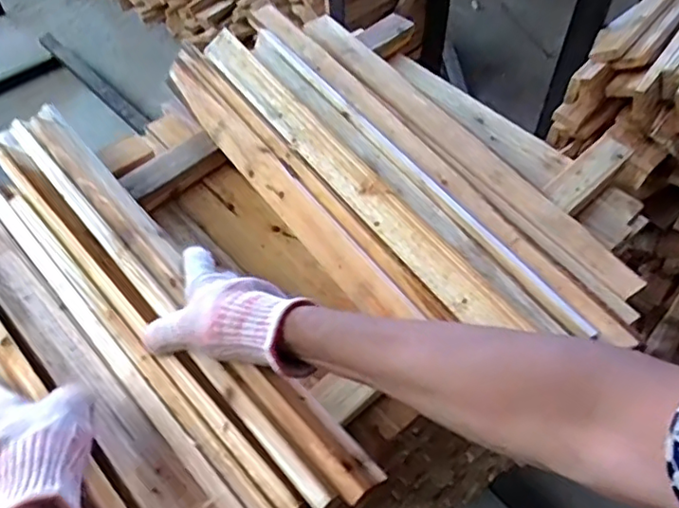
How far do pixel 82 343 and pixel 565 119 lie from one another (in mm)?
726

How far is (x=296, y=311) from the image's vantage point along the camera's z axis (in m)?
0.429

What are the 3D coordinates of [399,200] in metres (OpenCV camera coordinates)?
(0.060, -0.054, 0.602)

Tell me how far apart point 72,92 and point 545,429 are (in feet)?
7.500

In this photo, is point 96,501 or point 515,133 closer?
point 96,501

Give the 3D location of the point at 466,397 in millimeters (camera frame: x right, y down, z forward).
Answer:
(77, 87, 364)

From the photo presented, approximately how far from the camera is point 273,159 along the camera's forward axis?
0.665 metres

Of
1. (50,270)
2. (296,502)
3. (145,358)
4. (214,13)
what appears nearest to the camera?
(296,502)

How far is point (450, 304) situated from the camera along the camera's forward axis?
1.794ft

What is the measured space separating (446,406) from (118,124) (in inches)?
79.65

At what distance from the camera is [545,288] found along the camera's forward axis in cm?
56.5

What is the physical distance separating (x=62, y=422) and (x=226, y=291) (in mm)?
143

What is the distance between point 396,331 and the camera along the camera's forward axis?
1.306ft

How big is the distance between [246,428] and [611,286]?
38.2 centimetres

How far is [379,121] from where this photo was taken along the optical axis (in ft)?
2.329

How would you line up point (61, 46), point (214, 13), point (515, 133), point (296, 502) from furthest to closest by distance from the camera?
point (61, 46) → point (214, 13) → point (515, 133) → point (296, 502)

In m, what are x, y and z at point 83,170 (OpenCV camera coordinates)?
(-0.250, -0.082, 0.588)

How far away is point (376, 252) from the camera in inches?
23.23

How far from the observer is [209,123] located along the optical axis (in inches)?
28.80

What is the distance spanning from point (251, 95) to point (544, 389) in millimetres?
514

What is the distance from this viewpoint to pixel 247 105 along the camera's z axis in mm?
716

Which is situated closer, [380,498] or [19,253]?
[19,253]

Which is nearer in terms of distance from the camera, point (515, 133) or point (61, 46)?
point (515, 133)
